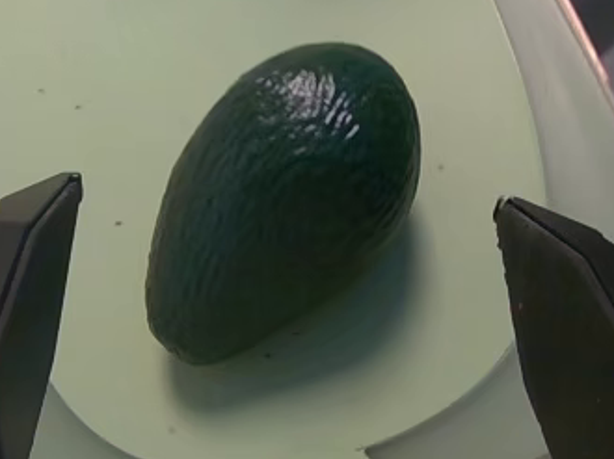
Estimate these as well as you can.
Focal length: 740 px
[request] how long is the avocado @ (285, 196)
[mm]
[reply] 90
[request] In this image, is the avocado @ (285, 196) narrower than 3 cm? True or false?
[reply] False.
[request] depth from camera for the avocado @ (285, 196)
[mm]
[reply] 164
